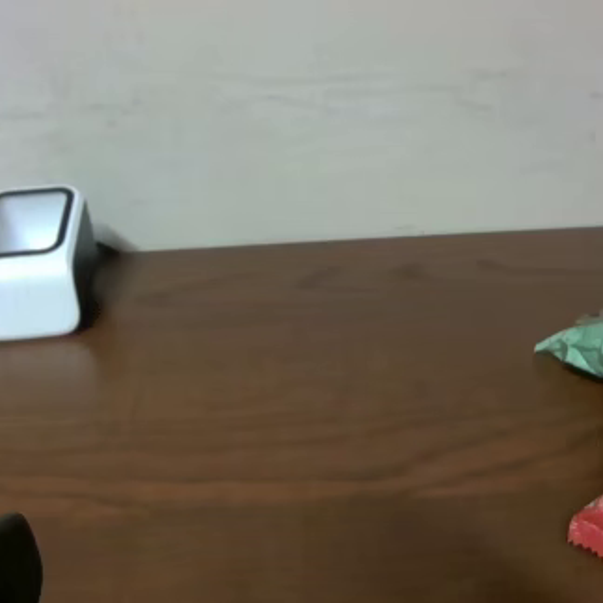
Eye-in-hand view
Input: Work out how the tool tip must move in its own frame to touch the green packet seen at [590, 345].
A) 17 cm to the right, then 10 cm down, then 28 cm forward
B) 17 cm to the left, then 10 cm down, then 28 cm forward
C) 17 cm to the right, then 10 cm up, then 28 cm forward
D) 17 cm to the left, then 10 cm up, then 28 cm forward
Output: A)
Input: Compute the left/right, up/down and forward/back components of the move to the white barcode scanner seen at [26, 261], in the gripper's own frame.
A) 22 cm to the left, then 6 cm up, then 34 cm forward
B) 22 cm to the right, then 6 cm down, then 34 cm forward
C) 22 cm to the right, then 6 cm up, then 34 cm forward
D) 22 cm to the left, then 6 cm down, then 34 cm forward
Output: D)
